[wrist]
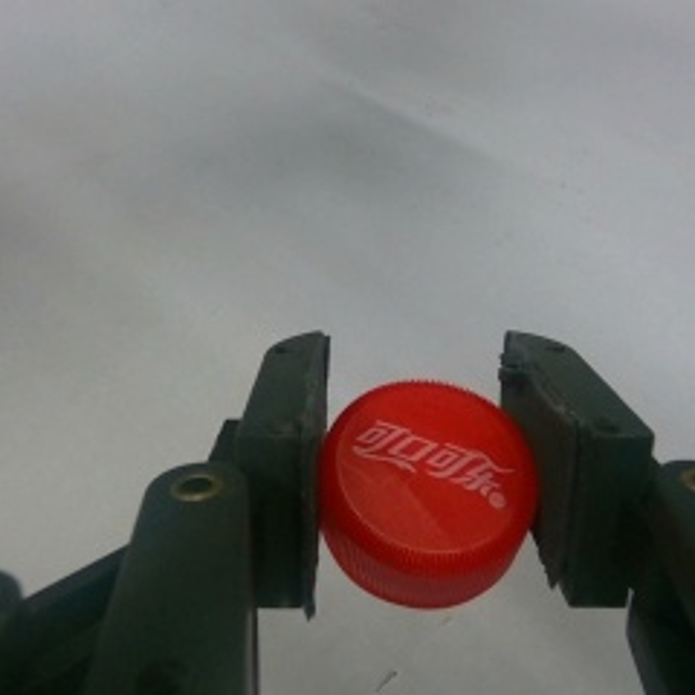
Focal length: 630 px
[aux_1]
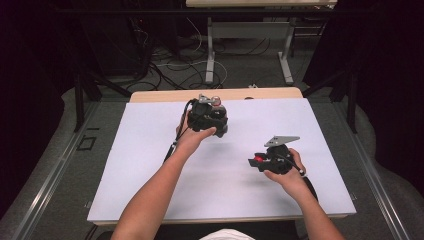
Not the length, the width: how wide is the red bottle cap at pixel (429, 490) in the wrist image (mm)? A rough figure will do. 28 millimetres
